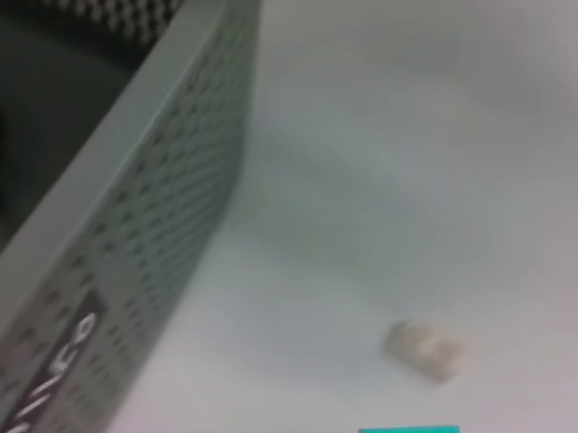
Find the real distance, not the image one, between the point at (453, 299) and the point at (228, 283). Use centimetres. Close to 12 centimetres.
Check whether the distance from the camera to the point at (453, 299) is below 60 centimetres. Yep.
what is distance of the point at (250, 146) to the camera
Use centimetres. About 33 centimetres.
